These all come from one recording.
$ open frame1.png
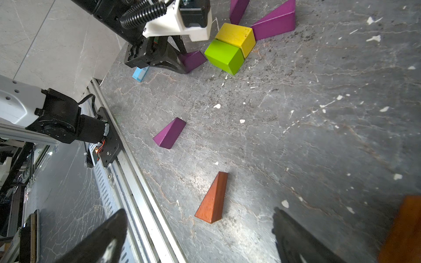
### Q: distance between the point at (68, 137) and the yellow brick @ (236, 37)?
Roughly 39.9 cm.

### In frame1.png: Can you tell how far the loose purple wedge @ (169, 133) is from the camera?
About 25.9 cm.

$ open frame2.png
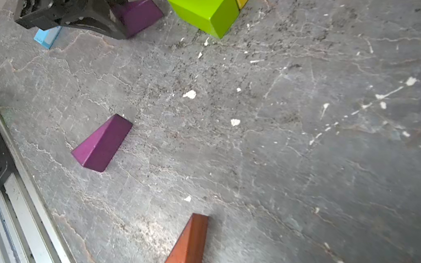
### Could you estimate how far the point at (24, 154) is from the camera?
32.4 cm.

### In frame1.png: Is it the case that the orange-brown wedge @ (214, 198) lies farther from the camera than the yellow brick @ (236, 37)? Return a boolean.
False

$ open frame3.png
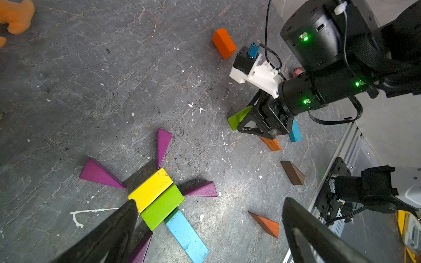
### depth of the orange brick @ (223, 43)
Around 35.6 cm.

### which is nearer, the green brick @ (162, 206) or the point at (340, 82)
The point at (340, 82).

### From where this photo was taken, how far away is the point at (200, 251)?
It's roughly 24.1 cm from the lens.

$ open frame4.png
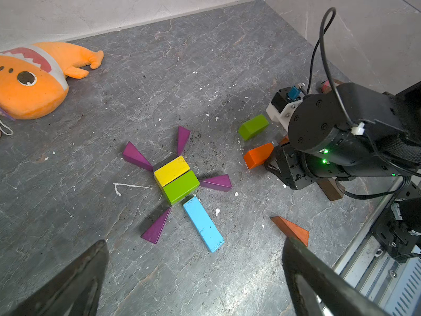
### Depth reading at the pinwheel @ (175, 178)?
Close to 30.8 cm.

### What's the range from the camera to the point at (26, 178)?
The camera is 26.8 cm from the point at (26, 178).

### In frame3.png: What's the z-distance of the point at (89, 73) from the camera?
The depth is 24.9 cm.

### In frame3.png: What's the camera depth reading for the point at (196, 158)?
About 29.1 cm.

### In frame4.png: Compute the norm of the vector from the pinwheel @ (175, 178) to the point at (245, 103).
About 26.5 cm, straight-line.

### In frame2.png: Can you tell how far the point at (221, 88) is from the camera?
The depth is 25.0 cm.

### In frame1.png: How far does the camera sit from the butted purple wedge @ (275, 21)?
Close to 21.3 cm.

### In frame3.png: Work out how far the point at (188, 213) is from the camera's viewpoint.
26.1 cm.

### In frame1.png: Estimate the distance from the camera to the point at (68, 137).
Estimated at 33.1 cm.

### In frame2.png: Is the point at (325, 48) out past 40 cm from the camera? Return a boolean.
False

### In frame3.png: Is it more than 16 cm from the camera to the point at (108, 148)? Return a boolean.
True

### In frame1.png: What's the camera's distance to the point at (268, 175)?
18.6 cm.

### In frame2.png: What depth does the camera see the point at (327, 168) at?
Maybe 20.3 cm.

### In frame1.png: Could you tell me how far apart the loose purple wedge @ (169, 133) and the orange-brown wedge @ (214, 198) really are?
Roughly 12.9 cm in a straight line.

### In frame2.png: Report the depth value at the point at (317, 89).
22.1 cm, roughly.

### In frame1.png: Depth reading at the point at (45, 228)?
It's roughly 45.3 cm from the lens.

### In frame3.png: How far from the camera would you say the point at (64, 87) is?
Close to 23.0 cm.

